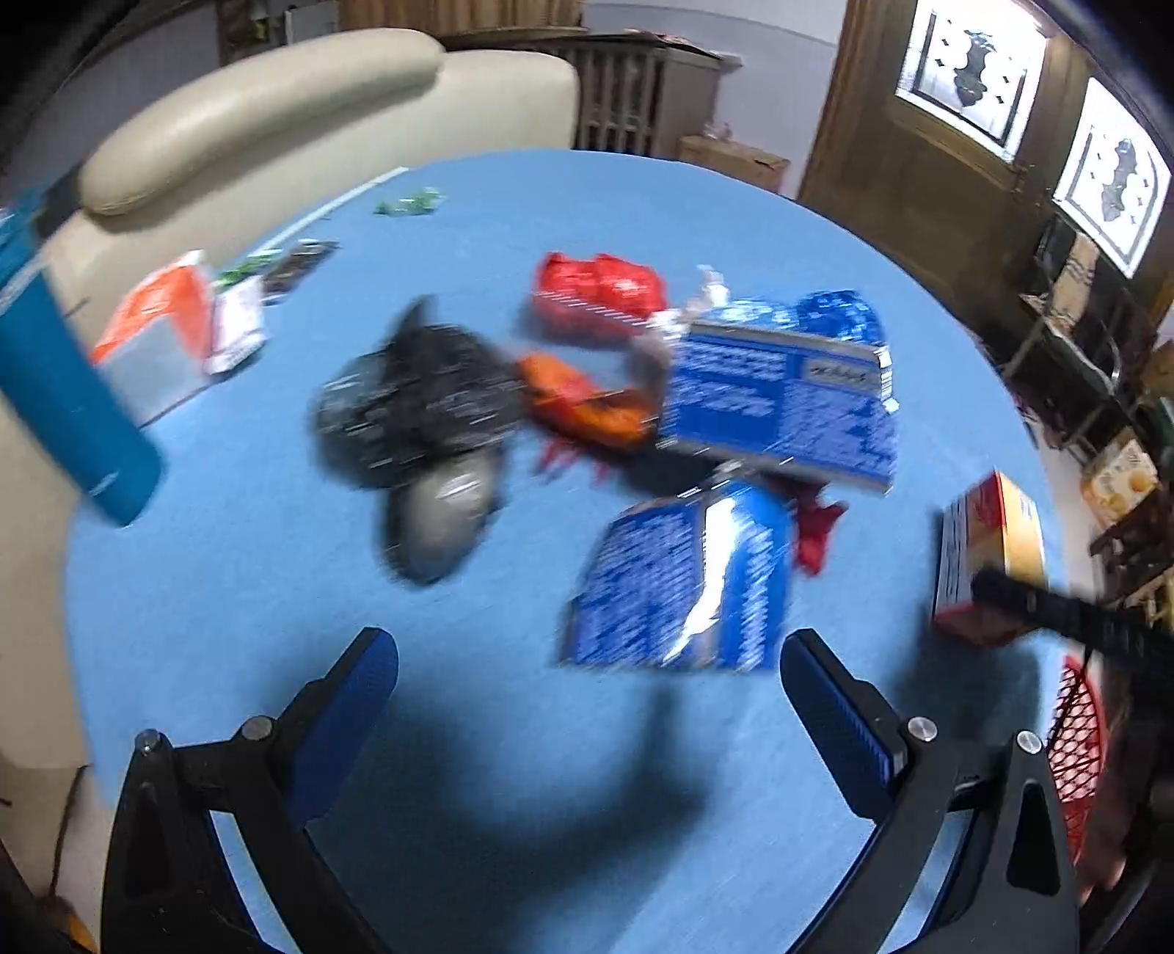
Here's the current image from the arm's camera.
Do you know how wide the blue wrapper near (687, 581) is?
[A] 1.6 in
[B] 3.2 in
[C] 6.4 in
B
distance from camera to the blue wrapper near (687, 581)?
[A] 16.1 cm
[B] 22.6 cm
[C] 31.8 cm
A
